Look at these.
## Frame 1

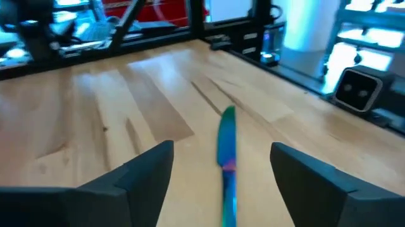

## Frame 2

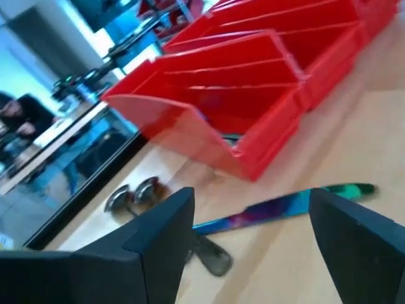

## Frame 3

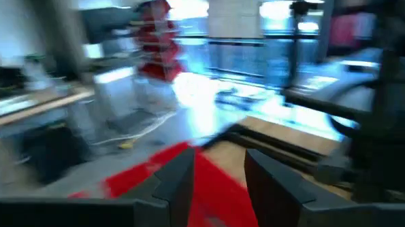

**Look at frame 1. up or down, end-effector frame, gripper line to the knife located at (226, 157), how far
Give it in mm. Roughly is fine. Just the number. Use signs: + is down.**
62

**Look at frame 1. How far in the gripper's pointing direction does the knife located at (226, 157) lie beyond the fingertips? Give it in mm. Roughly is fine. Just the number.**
95

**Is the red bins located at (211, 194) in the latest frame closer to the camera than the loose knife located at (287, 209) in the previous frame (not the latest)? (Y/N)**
N

